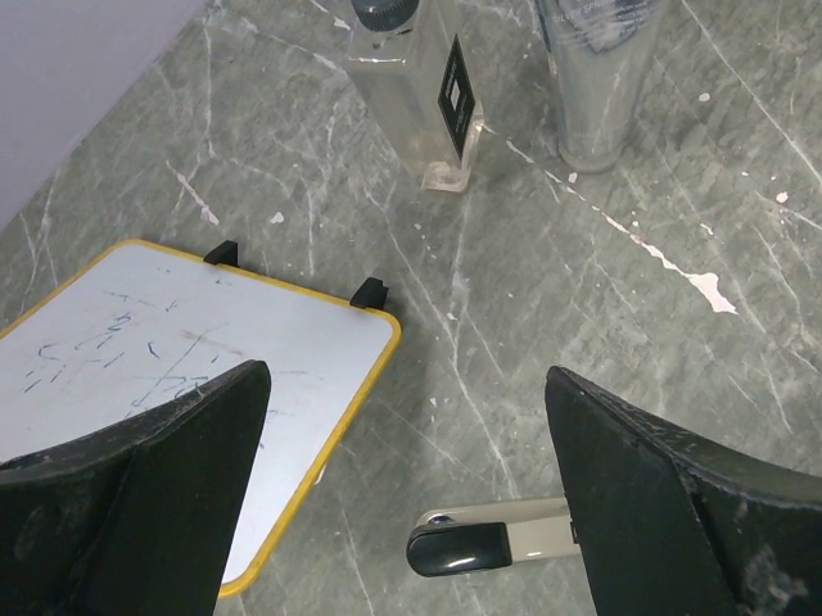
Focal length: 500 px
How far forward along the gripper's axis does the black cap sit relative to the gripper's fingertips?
8.1 inches
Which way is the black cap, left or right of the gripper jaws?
Left
